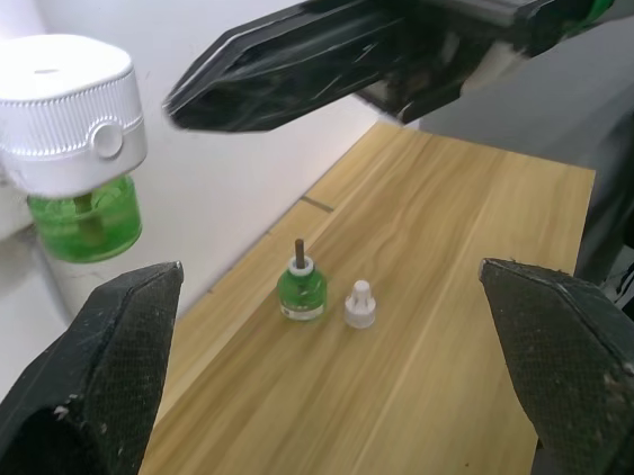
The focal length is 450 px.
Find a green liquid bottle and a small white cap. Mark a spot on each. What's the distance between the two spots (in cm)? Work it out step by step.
Green liquid bottle: pixel (86, 218), depth ≈ 18.6 cm
Small white cap: pixel (359, 305), depth ≈ 38.6 cm
Gap across the image ≈ 15.7 cm
Depth gap = 38.6 − 18.6 = 20.0 cm
Total distance = √(gap across the image² + depth gap²) = √(15.7² + 20.0²) = 25.4 cm
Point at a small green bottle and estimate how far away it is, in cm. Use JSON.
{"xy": [301, 292], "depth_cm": 38.7}
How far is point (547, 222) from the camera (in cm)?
47.8
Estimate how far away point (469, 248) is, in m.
0.456
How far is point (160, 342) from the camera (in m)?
0.086
